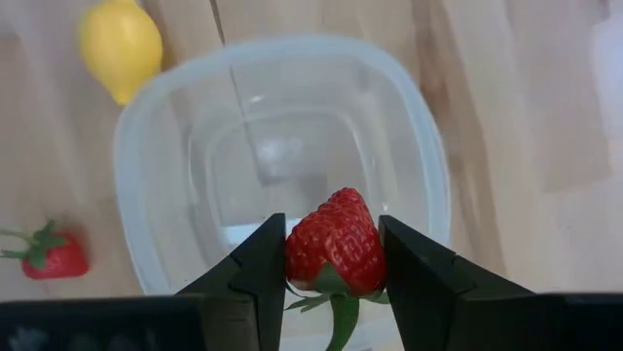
1. The strawberry near (334, 242) or the surface at (471, 104), which one's closer?
the strawberry near (334, 242)
2. What is the distance between the strawberry near (334, 242) and the tupperware near (424, 155), measured point to point? Answer in m.
approx. 0.14 m
3. Can you tell how far the surface at (399, 281) is from the camera? Answer in m.
approx. 0.08 m
4. Please verify whether the lens is less than 0.3 m from the surface at (531, 18). Yes or no?
yes
5. Find the depth of the tupperware near (424, 155). Answer in m.
approx. 0.21 m
